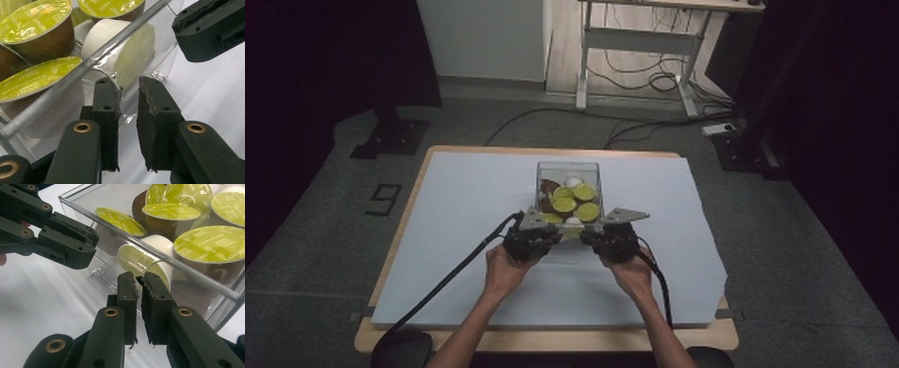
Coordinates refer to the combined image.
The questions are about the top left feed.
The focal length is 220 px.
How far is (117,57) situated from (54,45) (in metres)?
0.044

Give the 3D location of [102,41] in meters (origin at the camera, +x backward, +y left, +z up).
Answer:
(-0.114, 0.010, 0.026)

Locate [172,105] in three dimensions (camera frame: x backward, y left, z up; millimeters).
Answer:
(-80, -18, -5)

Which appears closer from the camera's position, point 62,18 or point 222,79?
point 62,18

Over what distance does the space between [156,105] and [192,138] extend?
0.72 inches

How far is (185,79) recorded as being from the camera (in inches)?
9.03

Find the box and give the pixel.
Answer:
(52,102)

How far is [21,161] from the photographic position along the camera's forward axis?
0.182ft

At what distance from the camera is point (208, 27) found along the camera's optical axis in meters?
0.108

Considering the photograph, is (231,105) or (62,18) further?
(231,105)

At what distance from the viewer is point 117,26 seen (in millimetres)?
122

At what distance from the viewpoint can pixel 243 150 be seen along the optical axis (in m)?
0.185

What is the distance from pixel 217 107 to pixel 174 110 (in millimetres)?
152

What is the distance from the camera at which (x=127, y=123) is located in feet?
0.629

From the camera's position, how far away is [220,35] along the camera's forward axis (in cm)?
11.1

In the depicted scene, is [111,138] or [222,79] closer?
[111,138]

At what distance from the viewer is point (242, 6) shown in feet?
0.340

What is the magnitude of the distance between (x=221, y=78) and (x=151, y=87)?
0.166 meters
